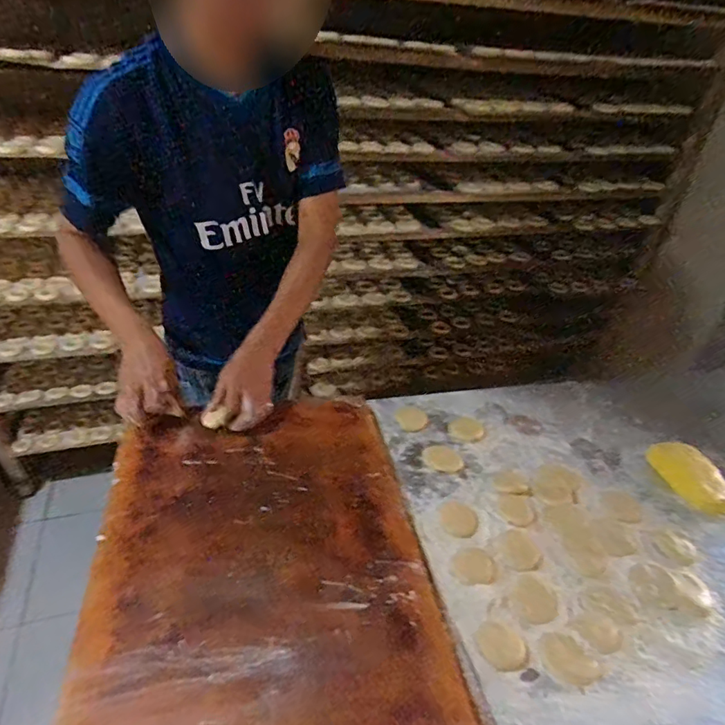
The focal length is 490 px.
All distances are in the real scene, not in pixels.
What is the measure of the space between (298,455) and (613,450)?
0.573 meters

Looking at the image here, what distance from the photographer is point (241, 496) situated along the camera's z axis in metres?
0.730

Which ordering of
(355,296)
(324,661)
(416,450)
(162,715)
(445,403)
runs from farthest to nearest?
(355,296), (445,403), (416,450), (324,661), (162,715)

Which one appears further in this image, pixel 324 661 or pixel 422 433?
pixel 422 433

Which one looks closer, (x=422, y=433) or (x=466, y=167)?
(x=422, y=433)

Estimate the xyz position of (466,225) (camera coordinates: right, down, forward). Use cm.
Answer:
(38.0, -49.6, 183.2)

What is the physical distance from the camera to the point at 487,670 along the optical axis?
55.9 cm

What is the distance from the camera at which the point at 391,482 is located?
77.9 cm

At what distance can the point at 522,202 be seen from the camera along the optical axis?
5.509ft

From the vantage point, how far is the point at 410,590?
61.7 cm

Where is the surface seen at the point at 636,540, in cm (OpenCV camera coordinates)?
(40.9, 26.6, 72.5)

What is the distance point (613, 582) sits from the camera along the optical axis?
663mm

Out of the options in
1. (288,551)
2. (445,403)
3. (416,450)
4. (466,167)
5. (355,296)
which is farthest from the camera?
(355,296)

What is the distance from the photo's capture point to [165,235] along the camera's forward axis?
0.961m

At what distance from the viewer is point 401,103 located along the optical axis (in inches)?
61.07

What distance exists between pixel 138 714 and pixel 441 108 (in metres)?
1.621

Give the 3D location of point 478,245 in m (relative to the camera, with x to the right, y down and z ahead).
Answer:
(0.429, -0.432, 1.857)

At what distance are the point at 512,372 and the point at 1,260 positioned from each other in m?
1.955

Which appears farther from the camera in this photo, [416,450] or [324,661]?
[416,450]

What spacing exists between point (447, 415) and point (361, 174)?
109.6cm

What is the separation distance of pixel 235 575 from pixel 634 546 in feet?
1.885

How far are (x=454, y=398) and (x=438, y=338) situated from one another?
42.45 inches

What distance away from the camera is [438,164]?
5.537ft
